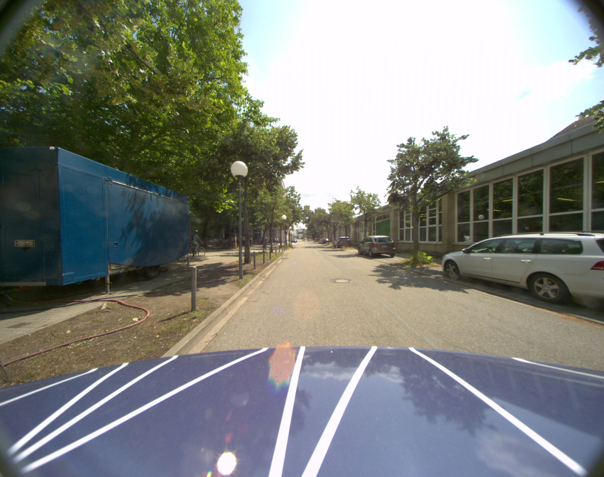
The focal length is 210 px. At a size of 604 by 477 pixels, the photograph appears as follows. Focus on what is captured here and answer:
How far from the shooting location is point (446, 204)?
13.0m

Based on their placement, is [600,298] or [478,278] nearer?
[600,298]

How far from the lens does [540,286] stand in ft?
15.1

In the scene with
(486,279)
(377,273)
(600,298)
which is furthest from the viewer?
(377,273)

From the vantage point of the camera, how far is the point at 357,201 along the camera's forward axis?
19540 mm

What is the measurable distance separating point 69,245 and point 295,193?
3530cm

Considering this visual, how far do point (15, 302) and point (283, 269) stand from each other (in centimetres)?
838

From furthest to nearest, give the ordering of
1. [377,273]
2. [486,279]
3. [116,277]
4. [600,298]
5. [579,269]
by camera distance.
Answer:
[377,273], [486,279], [116,277], [579,269], [600,298]

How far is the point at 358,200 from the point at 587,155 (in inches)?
515

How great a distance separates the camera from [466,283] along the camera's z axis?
7.30 meters

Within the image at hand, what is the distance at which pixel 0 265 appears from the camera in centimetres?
386

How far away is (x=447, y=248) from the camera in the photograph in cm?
1296

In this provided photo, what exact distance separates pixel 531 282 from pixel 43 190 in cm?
996

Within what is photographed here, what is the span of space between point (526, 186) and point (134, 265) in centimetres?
2021

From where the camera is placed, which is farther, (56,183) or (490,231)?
(490,231)

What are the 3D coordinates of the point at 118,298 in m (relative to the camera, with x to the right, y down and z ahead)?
(-4.50, 1.39, 5.19)

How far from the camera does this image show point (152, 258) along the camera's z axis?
20.9ft

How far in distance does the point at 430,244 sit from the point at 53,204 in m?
18.1

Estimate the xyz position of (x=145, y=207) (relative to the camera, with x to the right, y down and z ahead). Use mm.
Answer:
(-4545, -957, 6092)

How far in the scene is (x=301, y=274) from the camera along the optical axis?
9491 mm

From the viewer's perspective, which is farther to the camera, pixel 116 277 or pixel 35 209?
pixel 116 277

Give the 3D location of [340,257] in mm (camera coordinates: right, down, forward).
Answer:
(3205, 1373, 18033)

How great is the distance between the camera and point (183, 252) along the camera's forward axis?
8.07 meters
